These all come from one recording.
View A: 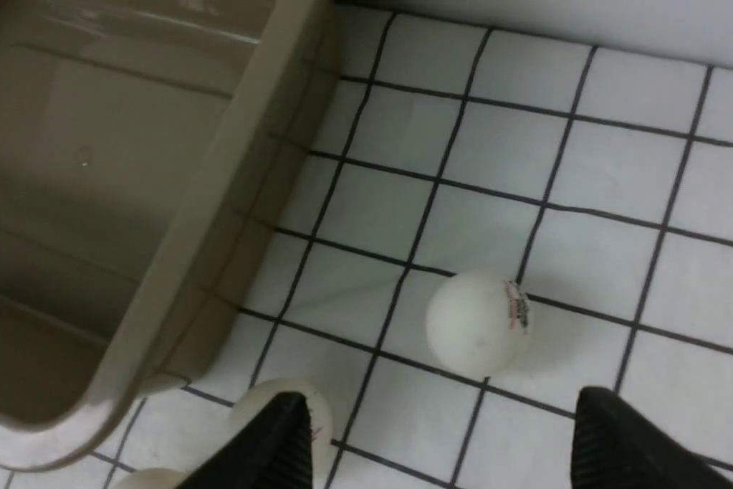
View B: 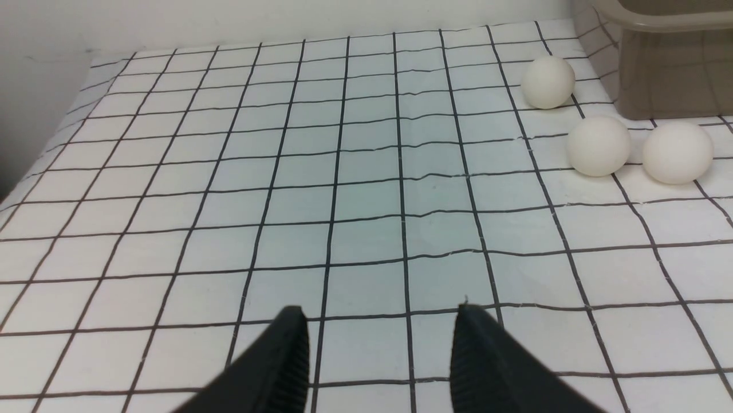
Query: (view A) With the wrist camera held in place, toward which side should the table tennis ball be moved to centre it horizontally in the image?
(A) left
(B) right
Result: (A)
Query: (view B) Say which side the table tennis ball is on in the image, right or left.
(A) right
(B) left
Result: (A)
